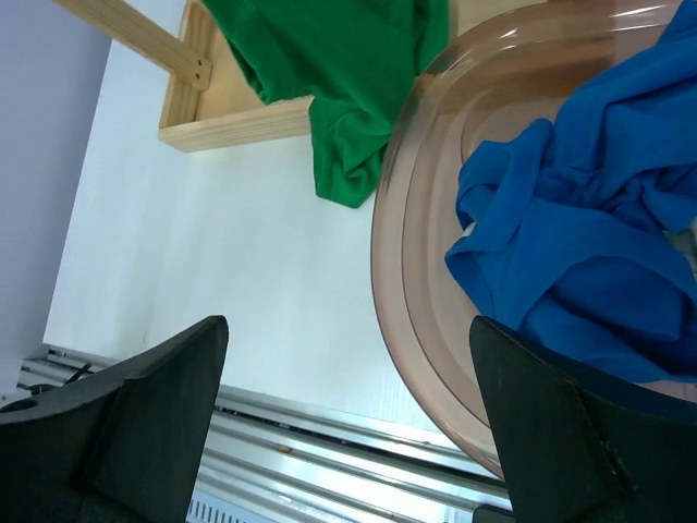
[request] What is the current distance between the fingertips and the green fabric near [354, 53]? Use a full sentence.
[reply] Measured at the fingertips, my distance to the green fabric is 24.2 centimeters.
